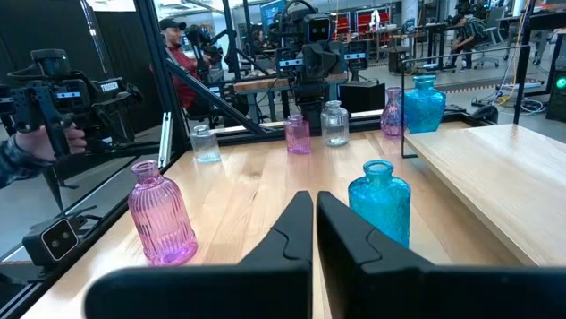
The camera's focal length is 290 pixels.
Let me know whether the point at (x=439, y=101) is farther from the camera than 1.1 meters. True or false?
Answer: false
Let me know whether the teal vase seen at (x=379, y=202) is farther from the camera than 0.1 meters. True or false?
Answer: true
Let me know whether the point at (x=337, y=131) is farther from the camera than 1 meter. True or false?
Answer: false
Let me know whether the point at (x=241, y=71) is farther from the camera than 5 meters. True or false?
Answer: false
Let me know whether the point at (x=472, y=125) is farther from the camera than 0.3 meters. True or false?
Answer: true
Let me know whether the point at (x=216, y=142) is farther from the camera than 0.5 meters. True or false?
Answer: true
